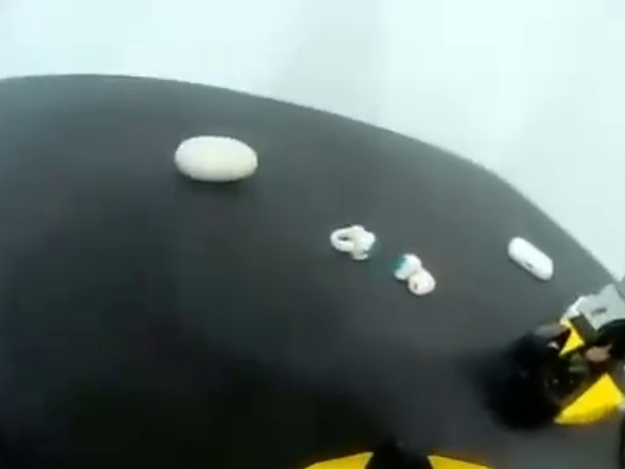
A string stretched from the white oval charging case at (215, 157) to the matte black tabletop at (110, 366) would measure 16.1 centimetres.
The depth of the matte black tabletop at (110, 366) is 11.2 centimetres.
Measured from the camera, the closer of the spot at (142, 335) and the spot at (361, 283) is the spot at (142, 335).
